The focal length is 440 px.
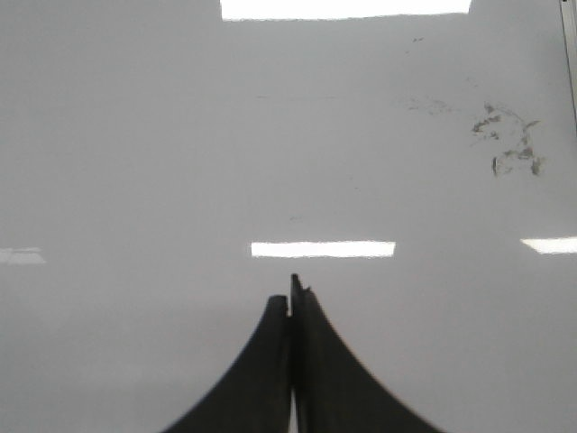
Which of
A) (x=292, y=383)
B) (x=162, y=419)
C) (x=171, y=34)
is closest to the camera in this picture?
(x=292, y=383)

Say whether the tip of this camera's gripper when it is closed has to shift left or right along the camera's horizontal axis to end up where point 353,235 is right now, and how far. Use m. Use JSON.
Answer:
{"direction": "right", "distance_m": 0.048}

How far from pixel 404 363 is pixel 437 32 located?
258 mm

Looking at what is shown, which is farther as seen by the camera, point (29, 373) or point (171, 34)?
point (171, 34)

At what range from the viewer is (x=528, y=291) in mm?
330

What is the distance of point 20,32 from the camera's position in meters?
0.362

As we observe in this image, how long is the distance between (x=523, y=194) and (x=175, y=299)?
0.273 metres

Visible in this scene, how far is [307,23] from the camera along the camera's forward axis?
359mm

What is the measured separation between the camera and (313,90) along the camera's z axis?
35.2 centimetres

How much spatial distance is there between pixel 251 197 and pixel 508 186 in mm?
197

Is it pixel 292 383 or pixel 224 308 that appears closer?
pixel 292 383

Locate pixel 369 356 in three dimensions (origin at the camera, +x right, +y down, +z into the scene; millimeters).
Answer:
(61, 109, 324)

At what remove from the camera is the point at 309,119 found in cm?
34.9

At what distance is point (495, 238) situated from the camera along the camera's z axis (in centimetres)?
33.5

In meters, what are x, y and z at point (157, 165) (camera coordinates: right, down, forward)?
(-0.100, -0.031, 0.345)

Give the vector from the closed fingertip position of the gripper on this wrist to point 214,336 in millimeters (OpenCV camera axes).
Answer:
(-56, 63, 210)

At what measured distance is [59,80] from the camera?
0.357 metres

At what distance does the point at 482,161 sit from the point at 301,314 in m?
0.291

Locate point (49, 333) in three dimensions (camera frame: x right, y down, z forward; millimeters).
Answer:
(-174, 93, 329)

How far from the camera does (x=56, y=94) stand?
35.5cm

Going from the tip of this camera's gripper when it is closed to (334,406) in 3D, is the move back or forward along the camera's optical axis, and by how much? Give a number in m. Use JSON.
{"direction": "back", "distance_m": 0.050}

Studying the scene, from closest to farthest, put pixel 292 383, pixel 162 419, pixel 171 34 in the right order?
pixel 292 383, pixel 162 419, pixel 171 34

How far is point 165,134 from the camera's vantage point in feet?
1.143

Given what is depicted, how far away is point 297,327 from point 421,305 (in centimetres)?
25.9

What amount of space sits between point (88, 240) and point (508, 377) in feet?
1.066

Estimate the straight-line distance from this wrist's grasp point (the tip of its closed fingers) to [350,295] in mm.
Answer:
221
